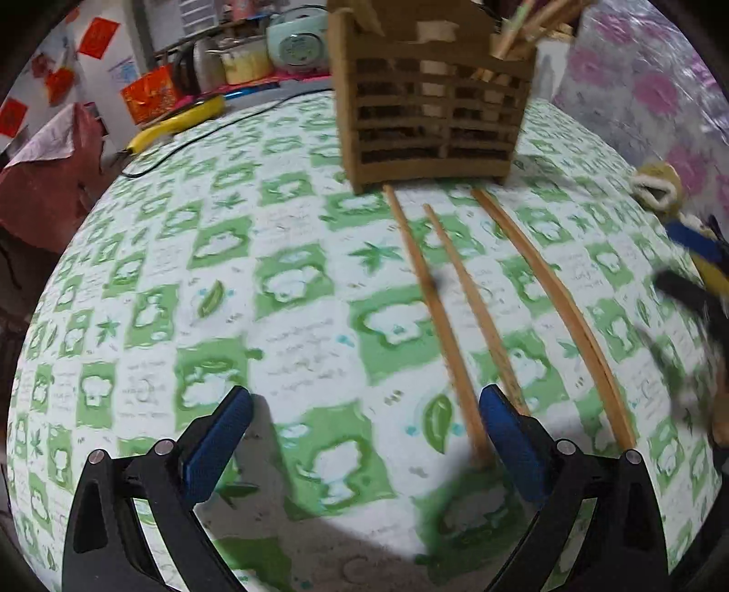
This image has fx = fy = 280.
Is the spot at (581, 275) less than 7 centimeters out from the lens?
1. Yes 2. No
2.
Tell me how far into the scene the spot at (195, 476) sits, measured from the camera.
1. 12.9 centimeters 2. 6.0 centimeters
2.
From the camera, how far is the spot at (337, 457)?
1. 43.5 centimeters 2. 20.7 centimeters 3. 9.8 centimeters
3.
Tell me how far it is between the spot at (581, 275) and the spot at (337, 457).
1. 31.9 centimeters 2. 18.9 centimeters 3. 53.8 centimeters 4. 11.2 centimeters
2.
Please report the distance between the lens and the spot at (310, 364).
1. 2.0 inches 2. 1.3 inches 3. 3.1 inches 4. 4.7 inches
4.
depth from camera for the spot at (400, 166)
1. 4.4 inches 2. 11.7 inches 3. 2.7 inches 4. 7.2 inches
4.
